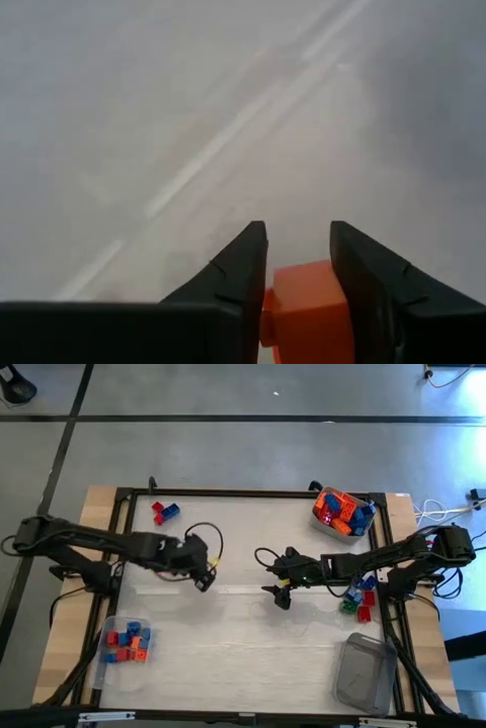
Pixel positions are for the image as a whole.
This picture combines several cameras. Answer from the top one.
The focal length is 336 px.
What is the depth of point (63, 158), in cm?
22.6
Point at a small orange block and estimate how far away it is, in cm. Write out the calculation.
Position in the image: (305, 307)
Opposite edges: (262, 311), (349, 311)
Span in pixels = 349 - 262 = 87 px
True span: about 2.1 cm
Distance = focal length * true span / span in pixels = 336 * 2.1 / 87 = 8.1 cm
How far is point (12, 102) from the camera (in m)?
0.230
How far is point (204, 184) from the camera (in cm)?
23.0
